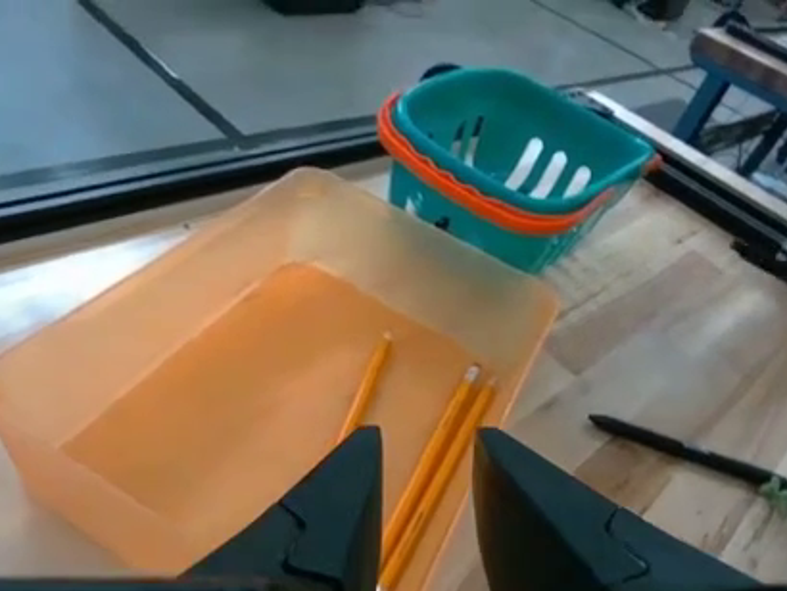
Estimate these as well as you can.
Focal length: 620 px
> Sideways adjustment for the orange bin at pixel 127,365 in centimetres? Just the number. Positive means right.
-14.0
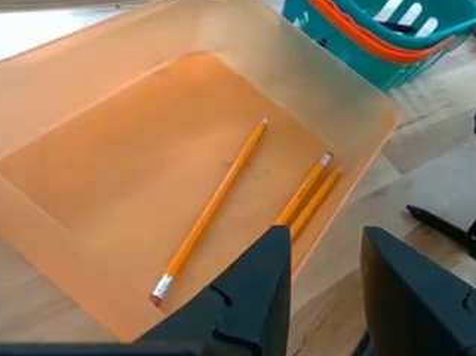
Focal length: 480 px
> Sideways adjustment for the orange bin at pixel 5,119 in centimetres? Just the number. Use signs: + is right.
-17.0
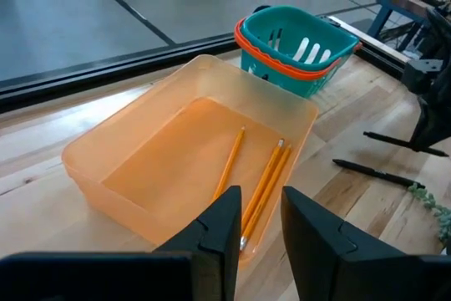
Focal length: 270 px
> Sideways adjustment for the translucent orange tray at pixel 121,134 in centimetres? Just the number. Count right as positive.
-14.1
